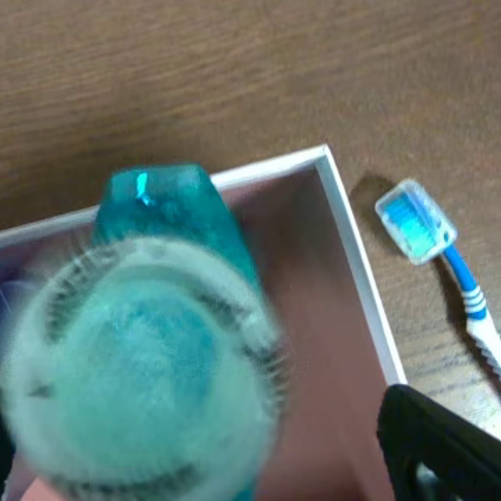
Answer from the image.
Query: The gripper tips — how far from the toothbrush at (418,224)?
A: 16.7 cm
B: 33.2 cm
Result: A: 16.7 cm
